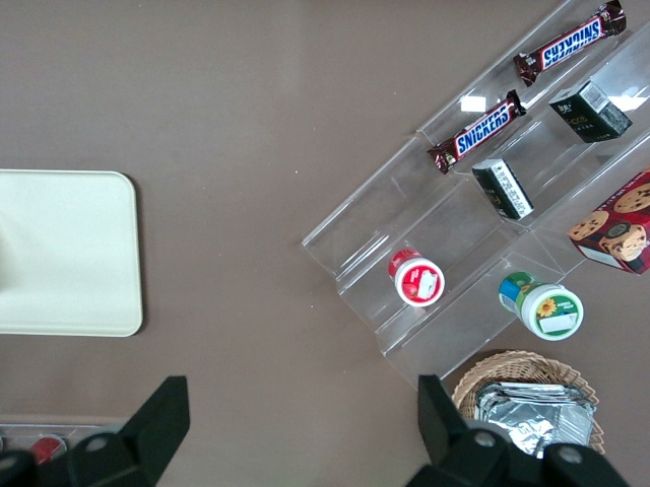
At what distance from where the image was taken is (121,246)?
24.03 inches

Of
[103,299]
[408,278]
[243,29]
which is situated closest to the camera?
[408,278]

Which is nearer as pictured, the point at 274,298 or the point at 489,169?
the point at 489,169

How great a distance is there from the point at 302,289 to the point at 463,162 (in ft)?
0.97

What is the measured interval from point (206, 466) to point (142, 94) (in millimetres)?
593

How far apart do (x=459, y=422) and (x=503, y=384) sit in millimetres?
557

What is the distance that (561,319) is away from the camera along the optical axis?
1.245ft

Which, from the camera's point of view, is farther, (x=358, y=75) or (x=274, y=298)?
(x=274, y=298)

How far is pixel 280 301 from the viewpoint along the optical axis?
620 millimetres

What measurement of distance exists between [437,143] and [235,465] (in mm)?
603

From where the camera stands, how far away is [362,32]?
21.94 inches

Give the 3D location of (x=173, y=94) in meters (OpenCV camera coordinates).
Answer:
(-0.225, -0.208, 0.576)

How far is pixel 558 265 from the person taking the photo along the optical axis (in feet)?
1.69

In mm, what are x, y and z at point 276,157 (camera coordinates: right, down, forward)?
(-79, -121, 587)

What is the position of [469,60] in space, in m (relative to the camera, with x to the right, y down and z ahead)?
(0.192, -0.250, 0.562)

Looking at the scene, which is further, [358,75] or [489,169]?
[358,75]

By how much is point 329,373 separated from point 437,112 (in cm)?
42.8

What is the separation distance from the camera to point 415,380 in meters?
0.58

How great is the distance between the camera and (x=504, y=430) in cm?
60.4

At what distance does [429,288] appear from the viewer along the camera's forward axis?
0.43m

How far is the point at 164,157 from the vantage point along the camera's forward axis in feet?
1.94

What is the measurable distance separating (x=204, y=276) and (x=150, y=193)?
0.480 feet

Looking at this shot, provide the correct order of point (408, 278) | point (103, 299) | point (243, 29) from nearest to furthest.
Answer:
1. point (408, 278)
2. point (243, 29)
3. point (103, 299)
